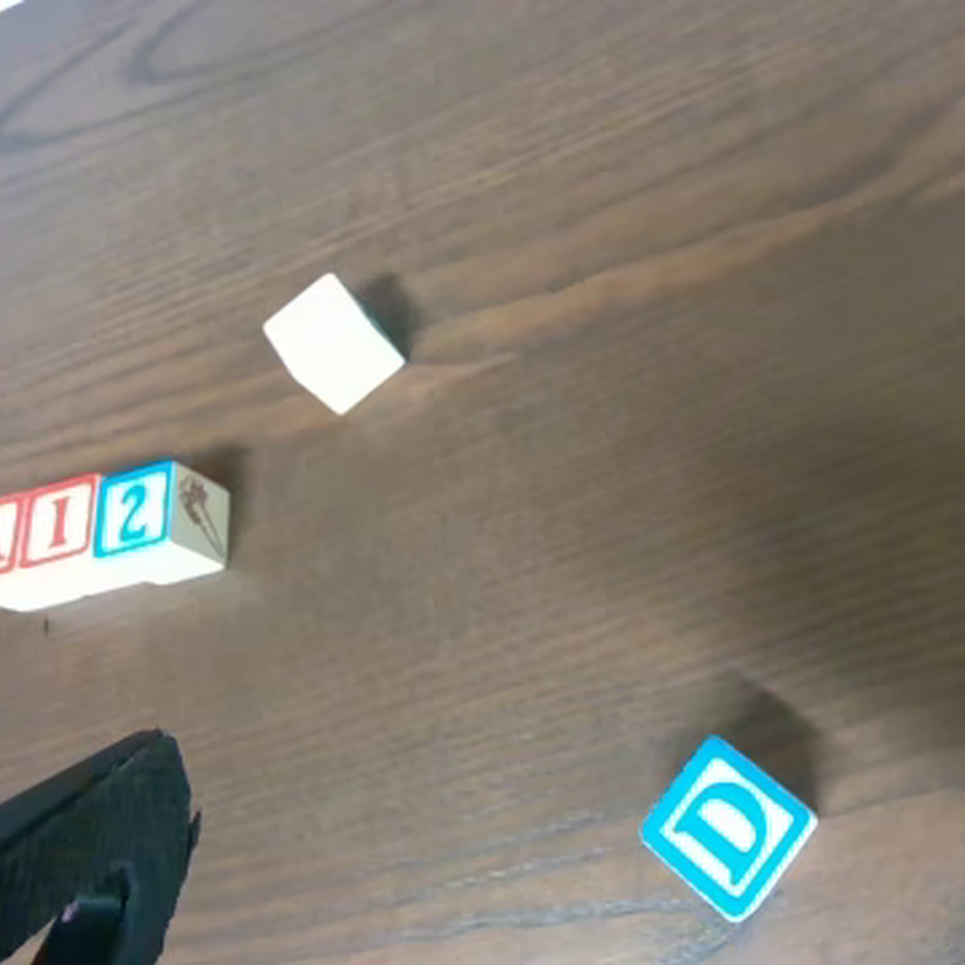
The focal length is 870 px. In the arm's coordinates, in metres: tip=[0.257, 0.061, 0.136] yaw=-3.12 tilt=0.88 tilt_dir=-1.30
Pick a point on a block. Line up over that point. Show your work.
Block: pixel (727, 829)
Spot straight below the gripper: (747, 833)
Offset right in the picture: about -0.004 m
Offset up in the picture: about 0.001 m
Picture right, in the arm's axes = (cos(yaw), sin(yaw)) = (cos(-3.12), sin(-3.12)) = (-1.000, -0.022)
Picture up, in the arm's axes = (-sin(yaw), cos(yaw)) = (0.022, -1.000)
Move = offset right * picture right + offset up * picture up = -0.004 * (-1.000, -0.022) + 0.001 * (0.022, -1.000) = (0.004, -0.001) m
Goal = tip + move = (0.257, 0.061) + (0.004, -0.001) = (0.261, 0.060) m
Length of the move = sqrt(0.004^2 + (-0.001)^2) = 0.004 m
Lined up to begin with (within 0.02 m)? 0.004 < 0.02, so yes
